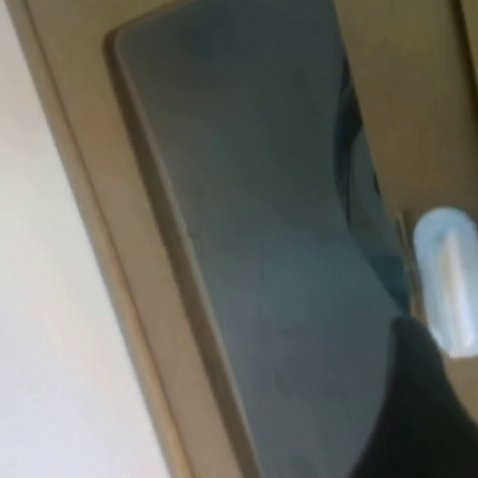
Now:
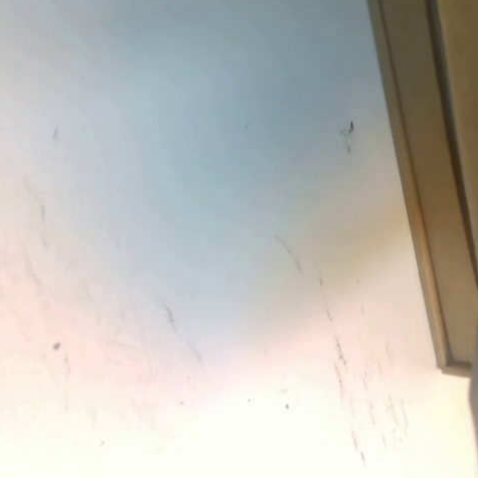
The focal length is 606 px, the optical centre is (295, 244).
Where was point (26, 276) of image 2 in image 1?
out of view
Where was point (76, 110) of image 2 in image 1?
out of view
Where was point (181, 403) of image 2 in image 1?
out of view
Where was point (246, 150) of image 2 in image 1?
out of view
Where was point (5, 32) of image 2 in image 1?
out of view
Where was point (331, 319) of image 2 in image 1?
out of view
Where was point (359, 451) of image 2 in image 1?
out of view
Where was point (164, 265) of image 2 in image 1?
out of view
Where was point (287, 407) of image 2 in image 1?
out of view
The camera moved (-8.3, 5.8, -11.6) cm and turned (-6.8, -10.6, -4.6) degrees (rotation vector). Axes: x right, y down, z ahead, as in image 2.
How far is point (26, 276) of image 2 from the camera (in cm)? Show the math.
In image 1: out of view, so can't triangulate
Depth: about 18.7 cm
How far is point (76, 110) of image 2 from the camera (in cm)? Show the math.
In image 1: out of view, so can't triangulate
Depth: about 20.0 cm
